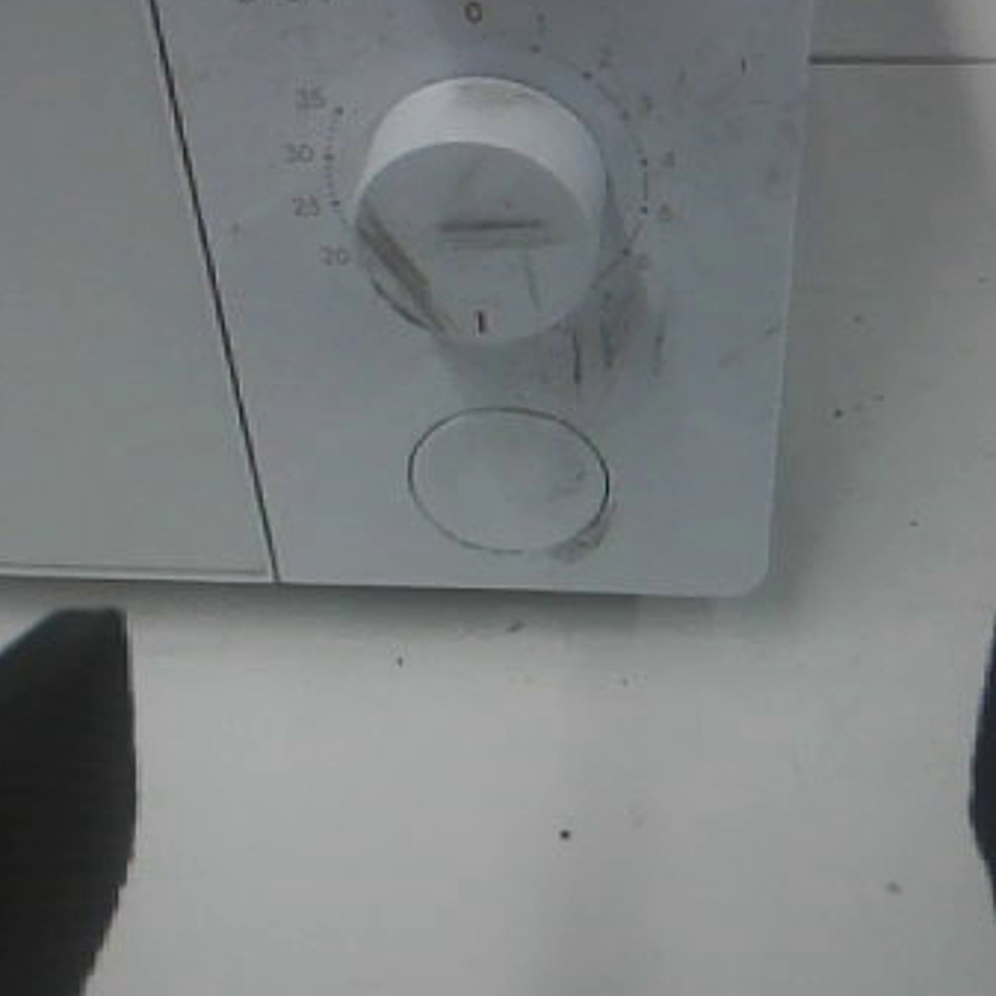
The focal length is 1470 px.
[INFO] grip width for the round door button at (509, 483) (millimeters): 35
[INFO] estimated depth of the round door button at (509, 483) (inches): 10.3
